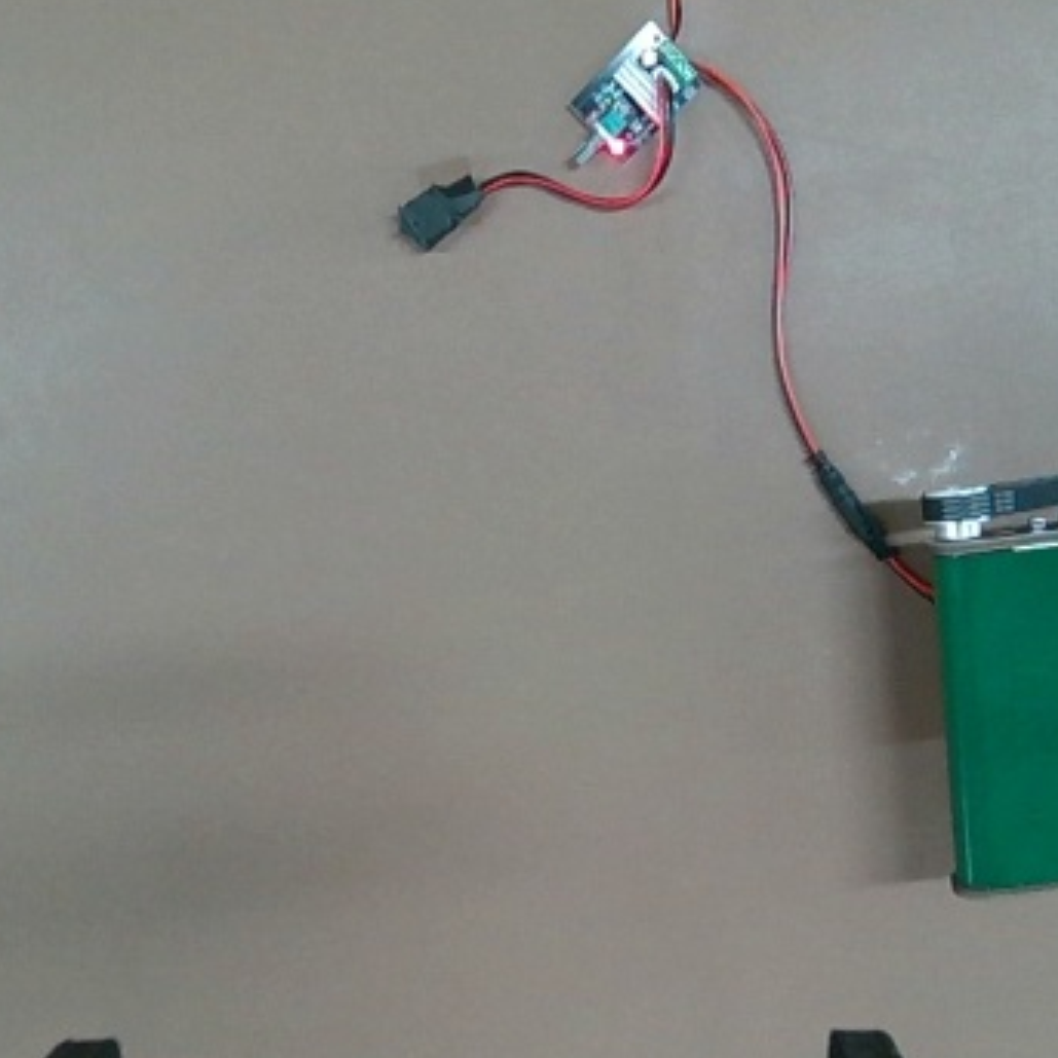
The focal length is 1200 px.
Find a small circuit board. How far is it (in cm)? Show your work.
Position in the image: (615, 106)
Edge pixels: (572, 157), (678, 50)
Size in the image = sqrt((678 - 572)^2 + (157 - 50)^2) = 151 px
Actual size: about 6.4 cm
Distance = focal length * actual size / size in the image = 1200 * 6.4 / 151 = 50.9 cm
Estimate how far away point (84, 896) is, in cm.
59.3
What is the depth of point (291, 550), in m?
0.565
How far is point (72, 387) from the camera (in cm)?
55.2
